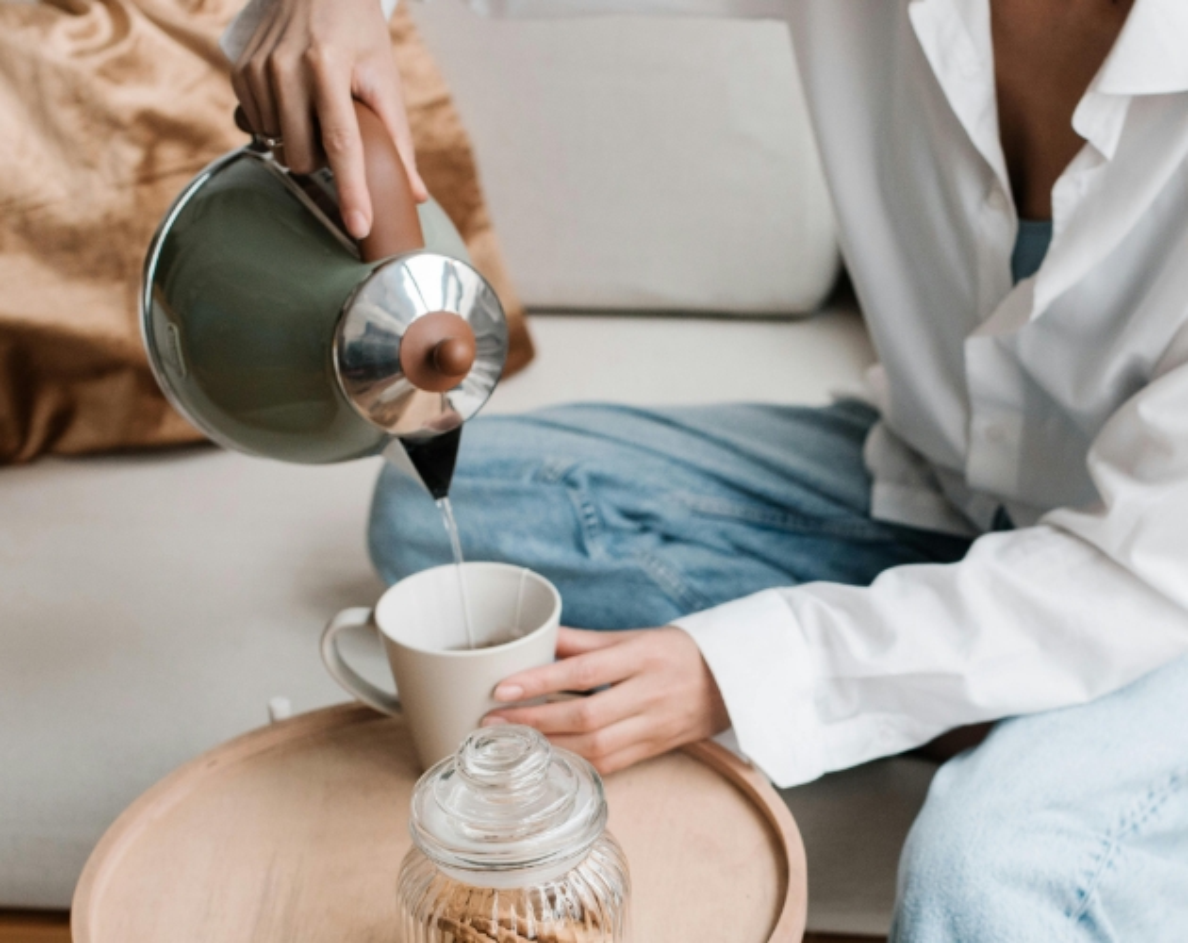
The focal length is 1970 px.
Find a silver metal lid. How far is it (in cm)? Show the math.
Location: (389, 330)
Edge pixels: (383, 429), (449, 257)
Span in the image = √((449 - 383)² + (429 - 257)²) = 184 px
Actual span ≈ 8.8 cm
Depth = focal length · actual span / span in the image = 1970 · 8.8 / 184 = 94.2 cm
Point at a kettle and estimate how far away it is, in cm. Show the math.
Location: (321, 314)
Edge pixels: (155, 238), (487, 393)
Span in the image = √((487 - 155)² + (393 - 238)²) = 366 px
Actual span ≈ 18.3 cm
Depth = focal length · actual span / span in the image = 1970 · 18.3 / 366 = 98.5 cm
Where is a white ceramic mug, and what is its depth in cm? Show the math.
Location: (445, 649)
Edge pixels: (357, 696), (555, 589)
Span in the image = √((555 - 357)² + (696 - 589)²) = 225 px
Actual span ≈ 12.0 cm
Depth = focal length · actual span / span in the image = 1970 · 12.0 / 225 = 105.1 cm
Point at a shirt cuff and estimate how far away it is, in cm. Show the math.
Location: (764, 683)
Edge pixels: (732, 602), (802, 781)
Span in the image = √((802 - 732)² + (781 - 602)²) = 192 px
Actual span ≈ 10.7 cm
Depth = focal length · actual span / span in the image = 1970 · 10.7 / 192 = 109.8 cm
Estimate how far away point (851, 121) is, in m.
1.322
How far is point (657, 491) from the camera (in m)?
1.384
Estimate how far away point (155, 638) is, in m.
1.410
